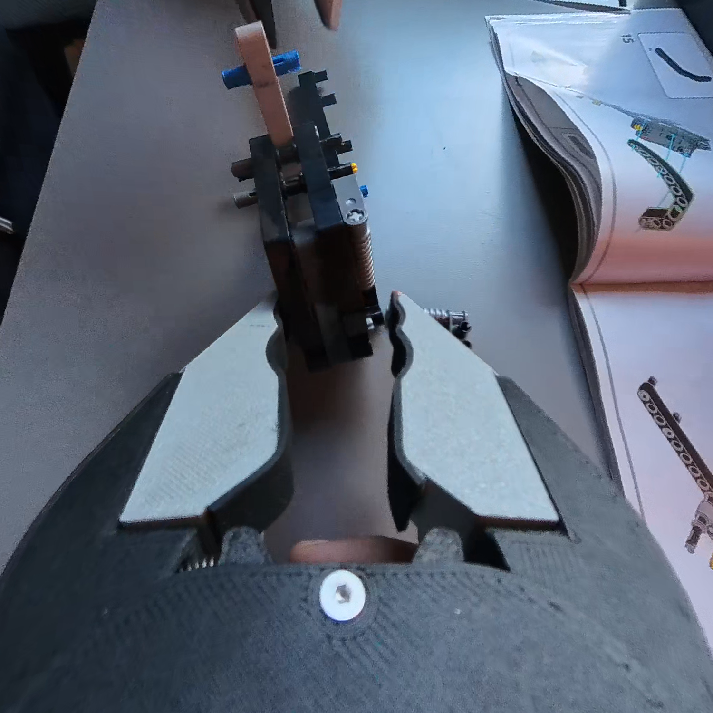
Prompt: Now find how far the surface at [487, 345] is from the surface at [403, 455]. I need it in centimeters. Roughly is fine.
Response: Approx. 11 centimeters

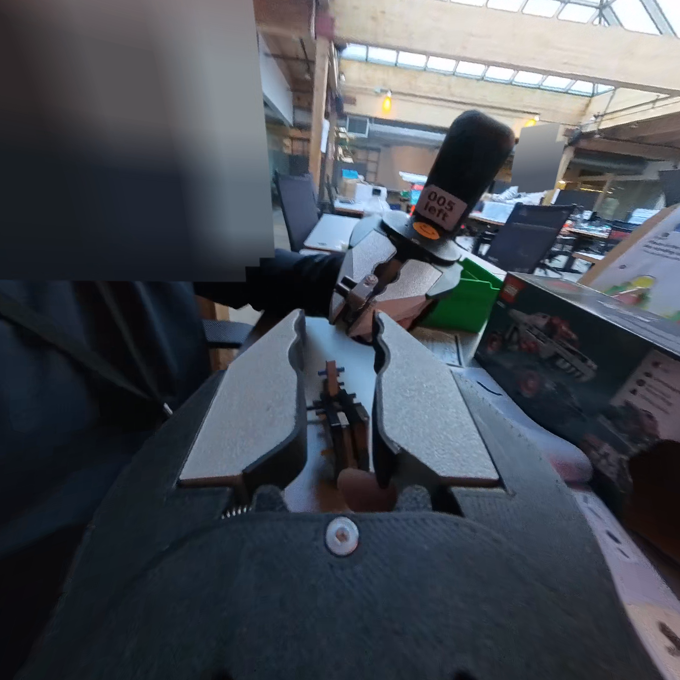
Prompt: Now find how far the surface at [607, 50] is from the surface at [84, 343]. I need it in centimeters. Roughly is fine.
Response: Approx. 674 centimeters

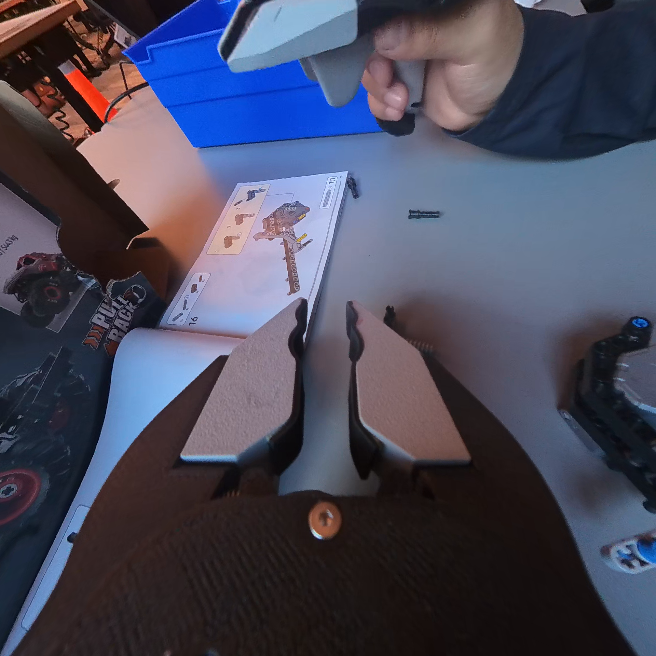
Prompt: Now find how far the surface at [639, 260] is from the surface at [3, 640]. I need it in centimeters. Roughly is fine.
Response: Approx. 41 centimeters

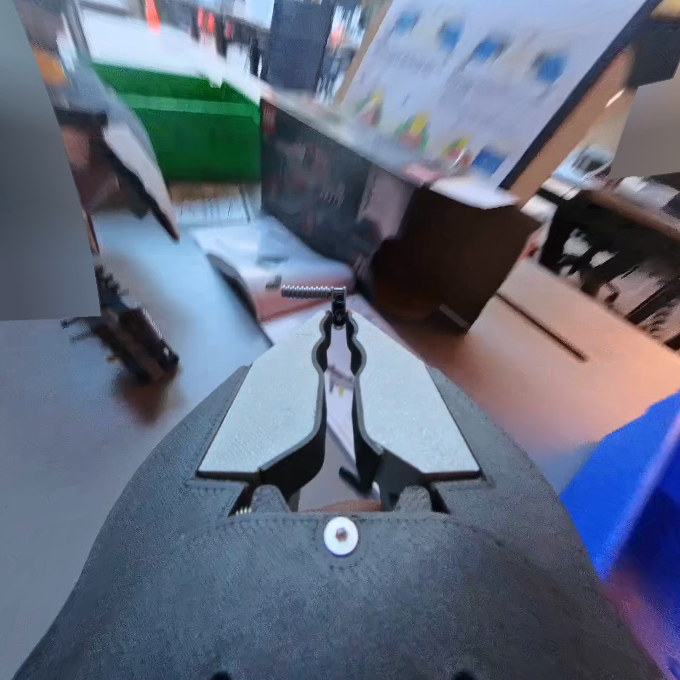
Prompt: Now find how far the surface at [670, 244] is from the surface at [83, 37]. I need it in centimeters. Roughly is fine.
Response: Approx. 197 centimeters

